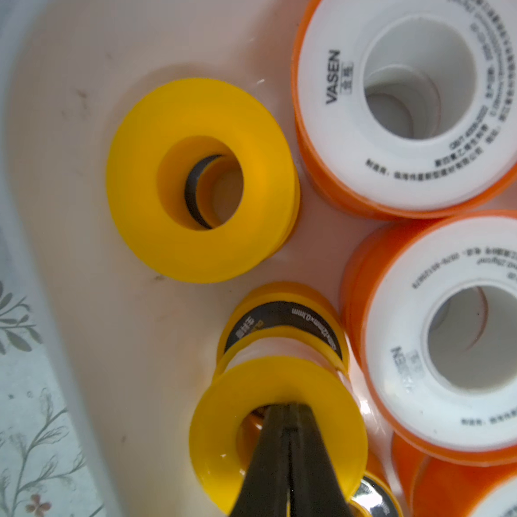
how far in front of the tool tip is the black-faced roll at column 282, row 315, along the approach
About 2.8 cm.
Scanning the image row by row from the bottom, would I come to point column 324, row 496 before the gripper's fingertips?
Yes.
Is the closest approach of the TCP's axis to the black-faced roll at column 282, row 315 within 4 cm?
Yes.
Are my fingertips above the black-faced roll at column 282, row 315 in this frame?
No.
